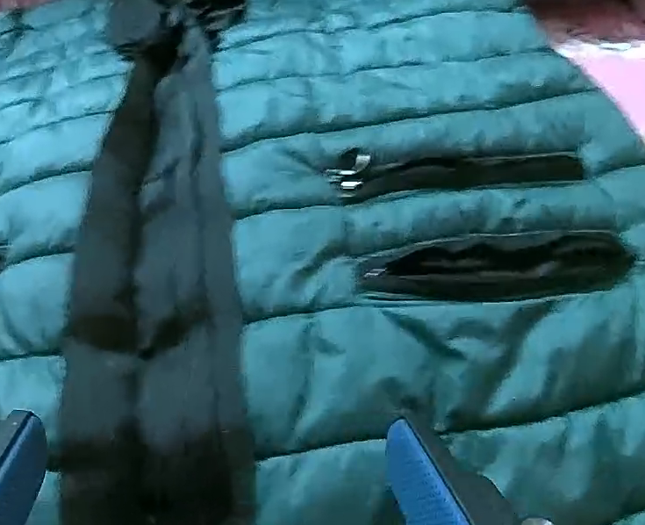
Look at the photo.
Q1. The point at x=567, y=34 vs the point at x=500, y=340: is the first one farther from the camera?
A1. Yes

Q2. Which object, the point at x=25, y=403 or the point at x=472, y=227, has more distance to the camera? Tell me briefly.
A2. The point at x=472, y=227 is deeper.

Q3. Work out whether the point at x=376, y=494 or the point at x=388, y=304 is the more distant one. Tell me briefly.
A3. Farther: the point at x=388, y=304

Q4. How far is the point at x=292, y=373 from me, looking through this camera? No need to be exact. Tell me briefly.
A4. Somewhere near 18 centimeters.

